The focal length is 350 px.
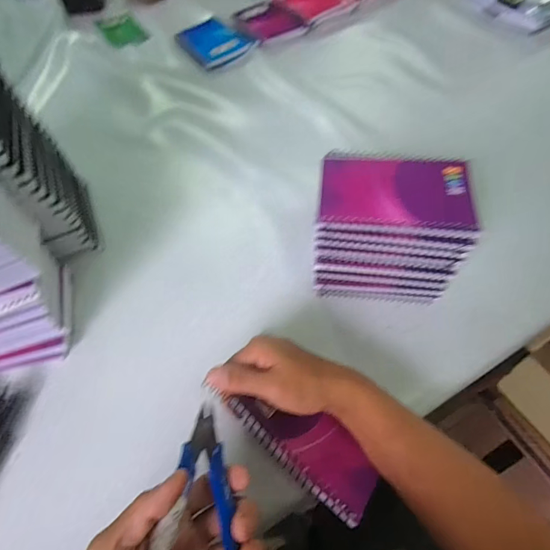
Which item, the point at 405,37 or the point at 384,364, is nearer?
the point at 384,364

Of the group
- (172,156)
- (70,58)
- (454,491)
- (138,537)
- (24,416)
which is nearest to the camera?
(138,537)

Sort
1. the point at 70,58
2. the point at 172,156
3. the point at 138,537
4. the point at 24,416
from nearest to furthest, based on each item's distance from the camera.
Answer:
the point at 138,537 < the point at 24,416 < the point at 172,156 < the point at 70,58

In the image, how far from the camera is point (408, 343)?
34.9 centimetres

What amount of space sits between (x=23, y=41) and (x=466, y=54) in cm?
84.5

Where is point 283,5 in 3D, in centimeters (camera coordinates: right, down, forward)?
(1.6, -52.4, 68.5)

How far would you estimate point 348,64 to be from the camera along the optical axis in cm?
59.9

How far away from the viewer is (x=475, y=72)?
1.893 ft

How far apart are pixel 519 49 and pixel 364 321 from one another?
58.1 centimetres

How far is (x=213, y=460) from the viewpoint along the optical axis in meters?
0.250

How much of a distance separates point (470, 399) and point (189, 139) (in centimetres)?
89.5

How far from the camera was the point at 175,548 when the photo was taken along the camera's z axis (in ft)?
0.732

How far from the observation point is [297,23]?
65.7cm

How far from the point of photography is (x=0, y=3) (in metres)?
0.779

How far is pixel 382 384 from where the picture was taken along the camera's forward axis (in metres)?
0.336

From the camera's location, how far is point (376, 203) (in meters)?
0.303

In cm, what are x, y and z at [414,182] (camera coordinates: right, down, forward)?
(12.3, -8.2, 31.1)

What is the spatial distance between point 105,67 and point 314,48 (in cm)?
36.6

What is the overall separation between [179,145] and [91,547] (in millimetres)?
475

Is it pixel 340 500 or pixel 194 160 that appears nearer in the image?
pixel 340 500

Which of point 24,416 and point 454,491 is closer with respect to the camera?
point 454,491

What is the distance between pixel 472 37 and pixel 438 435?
0.667 metres

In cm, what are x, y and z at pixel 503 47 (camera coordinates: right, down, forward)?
(38.8, -38.5, 59.7)
